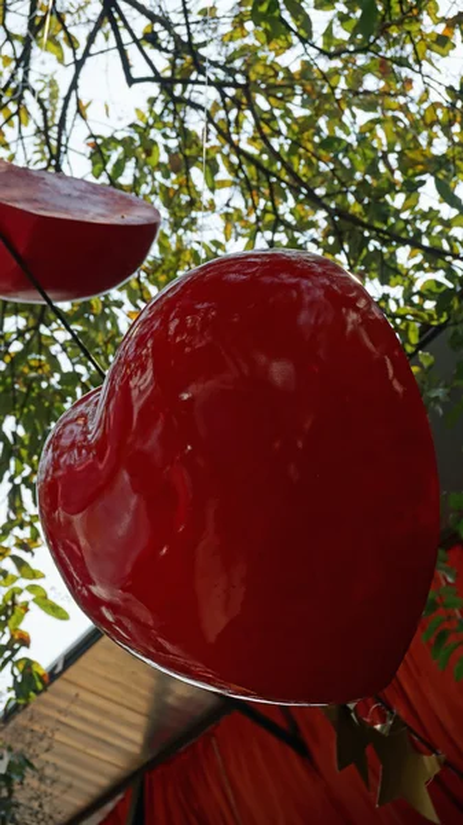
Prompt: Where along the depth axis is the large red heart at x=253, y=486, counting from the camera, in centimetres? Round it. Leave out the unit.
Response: 147

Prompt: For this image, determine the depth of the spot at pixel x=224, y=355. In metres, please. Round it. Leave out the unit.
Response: 1.50

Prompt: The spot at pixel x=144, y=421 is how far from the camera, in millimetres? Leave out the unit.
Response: 1523

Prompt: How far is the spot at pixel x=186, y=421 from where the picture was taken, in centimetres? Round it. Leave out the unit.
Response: 150

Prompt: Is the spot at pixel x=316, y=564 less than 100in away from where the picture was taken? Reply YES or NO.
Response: YES

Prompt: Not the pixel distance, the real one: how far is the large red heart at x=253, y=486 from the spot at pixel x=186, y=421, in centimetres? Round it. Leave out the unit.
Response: 10

